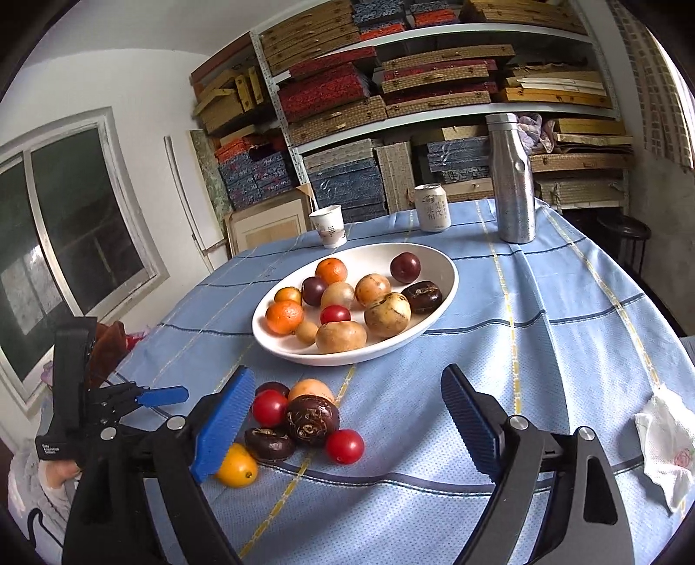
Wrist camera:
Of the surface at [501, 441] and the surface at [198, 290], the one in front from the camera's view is the surface at [501, 441].
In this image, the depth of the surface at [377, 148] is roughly 122.3 cm.
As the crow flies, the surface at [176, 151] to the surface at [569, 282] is 185.5 cm.
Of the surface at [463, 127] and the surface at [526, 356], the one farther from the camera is the surface at [463, 127].
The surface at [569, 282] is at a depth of 24.1 cm.
